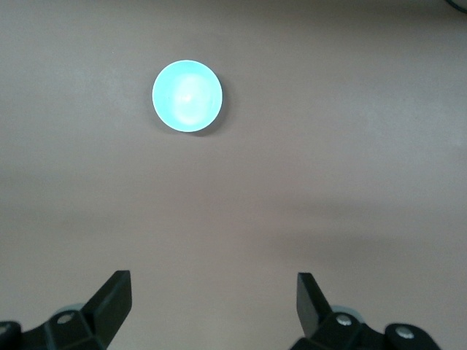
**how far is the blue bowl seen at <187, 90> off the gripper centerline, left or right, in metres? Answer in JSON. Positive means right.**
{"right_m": -0.074}

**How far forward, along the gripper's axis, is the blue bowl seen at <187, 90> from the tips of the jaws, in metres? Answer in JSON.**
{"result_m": 0.376}

